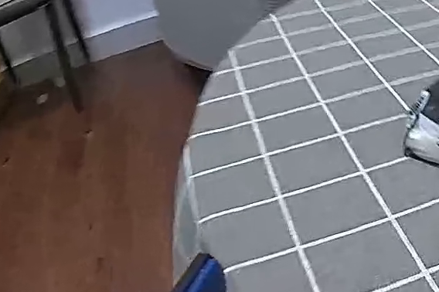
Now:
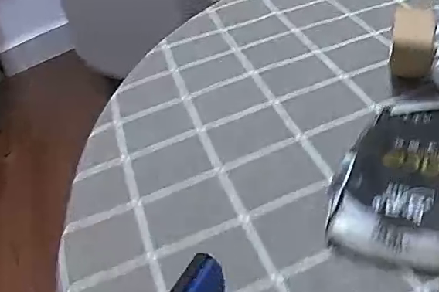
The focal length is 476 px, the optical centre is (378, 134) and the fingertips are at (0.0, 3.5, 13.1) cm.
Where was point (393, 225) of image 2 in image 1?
out of view
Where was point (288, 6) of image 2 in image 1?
out of view
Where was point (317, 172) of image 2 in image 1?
[399, 107]
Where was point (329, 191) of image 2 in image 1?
[407, 116]
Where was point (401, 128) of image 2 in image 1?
out of view
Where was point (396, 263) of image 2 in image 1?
out of view
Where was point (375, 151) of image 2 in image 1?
out of view
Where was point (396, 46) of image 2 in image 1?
out of view
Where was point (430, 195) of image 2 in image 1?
out of view
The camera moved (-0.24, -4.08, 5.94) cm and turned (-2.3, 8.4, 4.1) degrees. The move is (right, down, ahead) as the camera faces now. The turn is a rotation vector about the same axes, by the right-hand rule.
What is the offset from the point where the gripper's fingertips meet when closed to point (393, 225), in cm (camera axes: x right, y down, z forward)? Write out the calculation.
In image 1: out of view, so can't triangulate
Depth ≈ 15.6 cm
Right of the camera = (x − centre x) × depth ÷ focal length = (393 − 378) × 15.6 ÷ 476 = 0.5 cm
Down from the camera = (y − centre y) × depth ÷ focal length = (225 − 134) × 15.6 ÷ 476 = 3.0 cm
Offset = (right, down, depth) − fingertips = (0.5, 3.0, 15.6) − (0.0, 3.5, 13.1) = (0.5, -0.5, 2.5) cm
Is that point where the fingertips would close? no
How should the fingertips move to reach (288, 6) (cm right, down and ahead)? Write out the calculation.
In image 1: out of view, so can't triangulate
Depth ≈ 32.6 cm
Right of the camera ≈ -6.4 cm
Down from the camera ≈ -9.1 cm
Offset = (right, down, depth) − fingertips = (-6.4, -9.1, 32.6) − (0.0, 3.5, 13.1) = (-6.4, -12.6, 19.5) cm
Is that point where the fingertips would close? no
